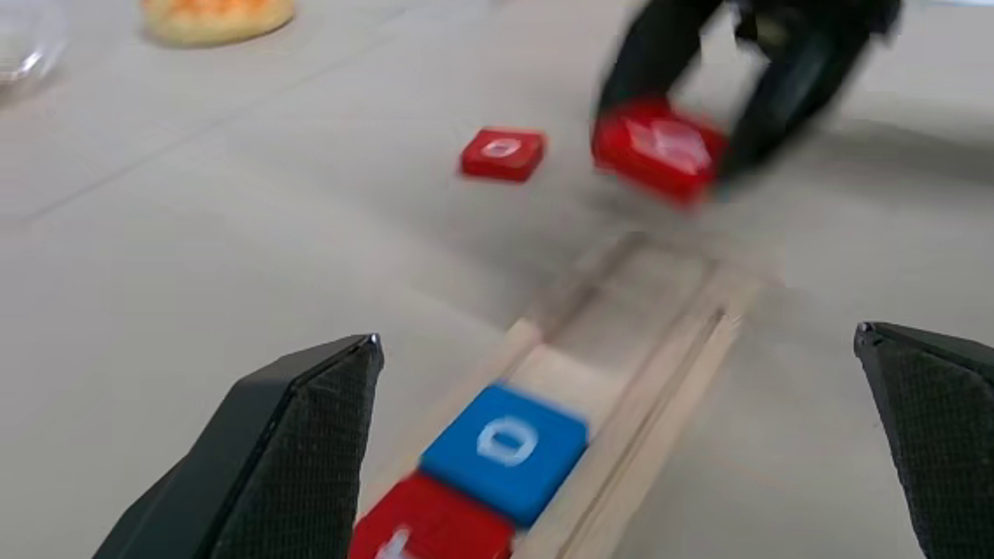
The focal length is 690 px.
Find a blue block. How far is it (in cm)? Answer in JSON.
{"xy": [512, 447], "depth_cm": 16.9}
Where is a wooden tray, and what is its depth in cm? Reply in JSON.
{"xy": [624, 342], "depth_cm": 21.0}
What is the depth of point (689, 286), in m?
0.232
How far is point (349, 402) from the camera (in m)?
0.091
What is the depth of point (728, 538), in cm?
15.9
